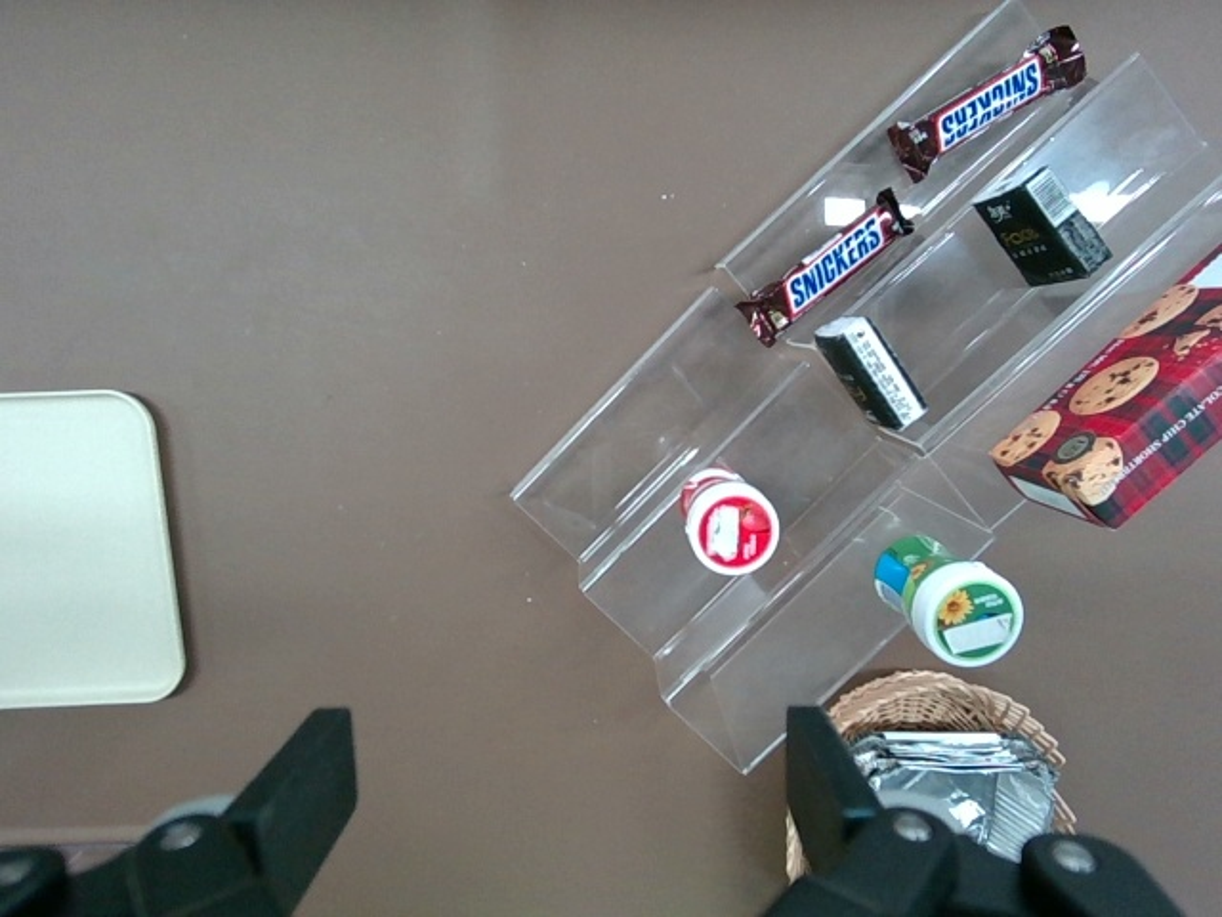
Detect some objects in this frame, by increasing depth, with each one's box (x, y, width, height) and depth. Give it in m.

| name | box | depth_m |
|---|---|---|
| white and green jar | [874, 535, 149, 132] | 0.367 |
| white and red jar | [680, 466, 101, 109] | 0.409 |
| small black box | [815, 317, 111, 113] | 0.419 |
| small black box | [974, 168, 137, 117] | 0.435 |
| brown chocolate bar | [737, 189, 176, 157] | 0.501 |
| clear acrylic organizer | [512, 2, 706, 770] | 0.539 |
| wicker basket | [787, 671, 290, 210] | 0.619 |

